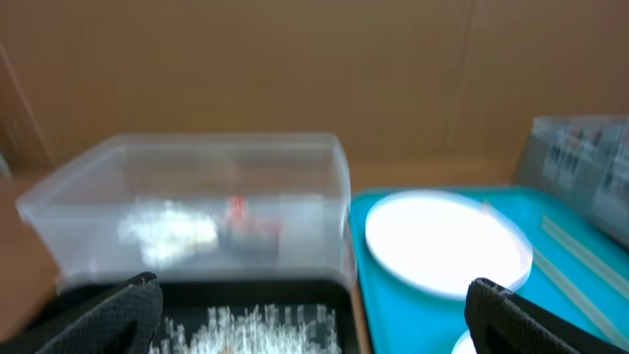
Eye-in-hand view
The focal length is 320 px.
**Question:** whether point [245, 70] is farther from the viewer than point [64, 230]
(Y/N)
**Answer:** Y

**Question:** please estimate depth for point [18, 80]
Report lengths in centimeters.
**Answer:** around 54.3 cm

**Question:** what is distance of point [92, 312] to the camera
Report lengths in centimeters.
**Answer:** around 6.7 cm

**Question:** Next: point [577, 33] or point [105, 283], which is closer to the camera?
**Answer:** point [105, 283]

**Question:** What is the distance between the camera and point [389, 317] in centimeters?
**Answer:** around 30.2 cm

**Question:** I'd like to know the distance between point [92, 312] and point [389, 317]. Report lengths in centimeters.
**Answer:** around 28.2 cm

